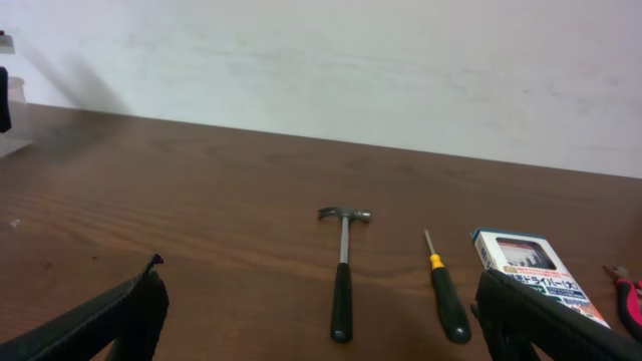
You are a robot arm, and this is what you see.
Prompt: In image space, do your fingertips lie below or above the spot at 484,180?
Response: below

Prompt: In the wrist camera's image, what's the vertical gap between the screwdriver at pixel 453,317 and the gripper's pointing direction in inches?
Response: 6.1 in down

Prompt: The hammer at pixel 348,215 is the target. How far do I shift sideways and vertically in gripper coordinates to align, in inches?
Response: 1.4 in right, 5.5 in down

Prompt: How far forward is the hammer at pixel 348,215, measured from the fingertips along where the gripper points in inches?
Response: about 11.1 in

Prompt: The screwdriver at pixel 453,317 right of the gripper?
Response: yes

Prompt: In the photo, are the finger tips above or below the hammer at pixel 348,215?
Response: below

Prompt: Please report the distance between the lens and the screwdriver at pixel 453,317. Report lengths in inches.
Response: about 11.1 in

